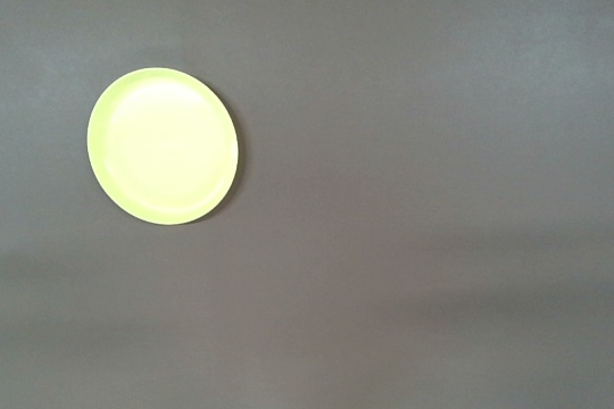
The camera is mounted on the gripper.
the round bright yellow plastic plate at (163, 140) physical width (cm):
18.2
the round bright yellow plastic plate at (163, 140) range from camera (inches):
21.3
